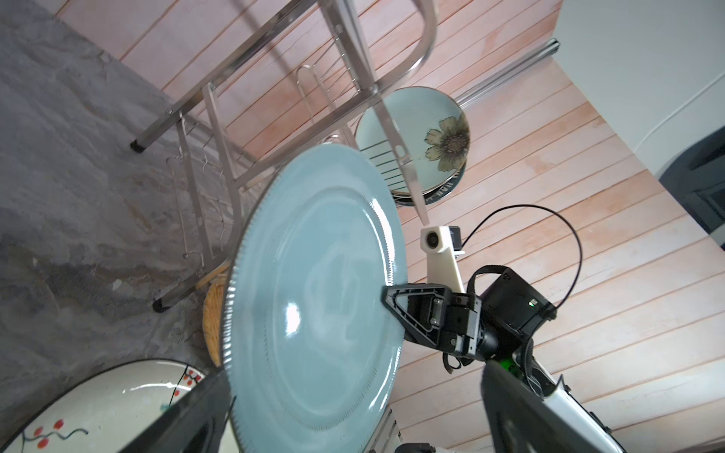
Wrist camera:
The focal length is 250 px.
What distance is the grey-blue plate located at (313, 335) from the robot's fingertips? Measure in metres.
Answer:
0.092
Find the left/right offset of the cream floral plate located at (111, 406) relative to the tips of the gripper. Measure in metres. Count left as positive.
Answer:
0.209
What's the horizontal offset of the dish rack located at (371, 87) from the tool tip in this view? Measure in metres. Use signs: + is left.
Answer:
-0.019
What's the approach distance from the fingertips to the cream floral plate located at (111, 406)? Measure in metres.
Answer:
0.075
Along the line the hand is pointing, how far ahead of the fingertips does the dish rack located at (371, 87) lie? Measure in metres.
Answer:
0.216
